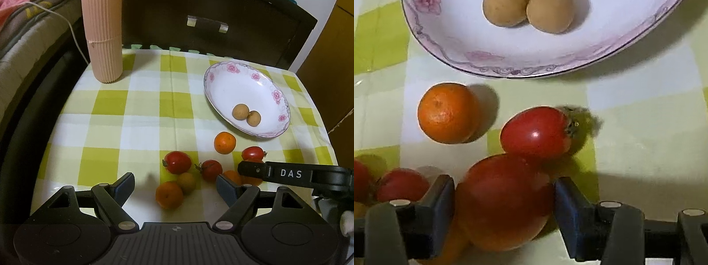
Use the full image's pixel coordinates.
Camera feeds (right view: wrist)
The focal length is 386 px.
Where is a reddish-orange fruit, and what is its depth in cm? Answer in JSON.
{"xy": [503, 203], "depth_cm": 12.9}
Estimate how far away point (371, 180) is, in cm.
21.3
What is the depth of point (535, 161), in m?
0.174
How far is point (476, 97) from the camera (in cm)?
20.1
